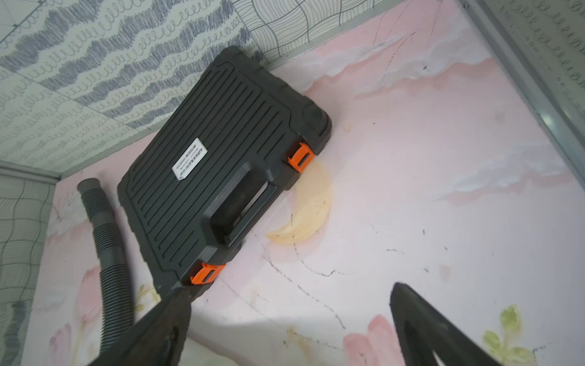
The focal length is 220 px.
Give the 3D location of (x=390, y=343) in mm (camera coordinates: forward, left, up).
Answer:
(283, -122, -186)

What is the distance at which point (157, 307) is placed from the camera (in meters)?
0.080

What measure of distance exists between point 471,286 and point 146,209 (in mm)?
491

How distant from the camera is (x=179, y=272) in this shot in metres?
0.327

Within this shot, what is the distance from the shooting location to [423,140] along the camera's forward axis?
0.321 m

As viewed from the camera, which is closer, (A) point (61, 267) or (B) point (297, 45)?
(B) point (297, 45)

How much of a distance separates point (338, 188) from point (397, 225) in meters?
0.096

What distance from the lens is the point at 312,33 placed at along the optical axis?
0.444m

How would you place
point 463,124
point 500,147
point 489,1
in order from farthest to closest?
point 489,1, point 463,124, point 500,147

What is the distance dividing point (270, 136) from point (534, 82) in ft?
1.235

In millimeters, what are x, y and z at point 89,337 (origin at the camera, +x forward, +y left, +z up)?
(472, 437, -307)

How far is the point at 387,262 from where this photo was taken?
30.4 centimetres

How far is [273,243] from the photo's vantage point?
36.9cm

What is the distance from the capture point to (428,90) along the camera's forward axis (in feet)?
1.098

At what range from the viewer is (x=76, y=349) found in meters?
0.478

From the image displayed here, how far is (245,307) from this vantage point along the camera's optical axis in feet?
1.184

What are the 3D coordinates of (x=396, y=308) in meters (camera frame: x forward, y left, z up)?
(0.096, -0.044, -0.050)

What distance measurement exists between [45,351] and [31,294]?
20.8 centimetres

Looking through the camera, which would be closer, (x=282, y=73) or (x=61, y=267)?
(x=282, y=73)

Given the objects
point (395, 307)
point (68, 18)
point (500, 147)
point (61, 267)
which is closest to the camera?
point (395, 307)

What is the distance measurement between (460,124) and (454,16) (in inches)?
7.03

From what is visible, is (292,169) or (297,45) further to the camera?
(297,45)

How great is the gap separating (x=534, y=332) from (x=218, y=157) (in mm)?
435
